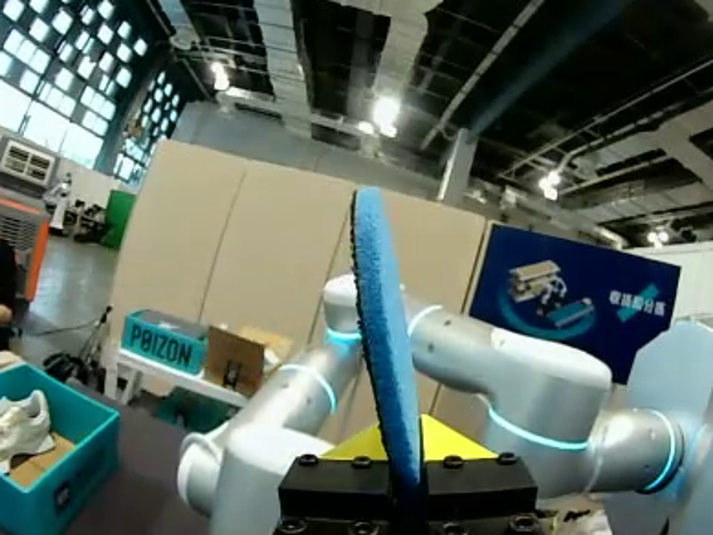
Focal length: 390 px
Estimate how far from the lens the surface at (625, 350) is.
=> 150 cm.
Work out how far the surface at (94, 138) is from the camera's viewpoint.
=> 649 cm.
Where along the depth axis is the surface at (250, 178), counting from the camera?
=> 242 cm.
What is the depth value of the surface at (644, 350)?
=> 49 cm.
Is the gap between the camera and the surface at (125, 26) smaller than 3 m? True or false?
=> False.
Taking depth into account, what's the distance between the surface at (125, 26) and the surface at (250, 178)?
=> 732 cm.
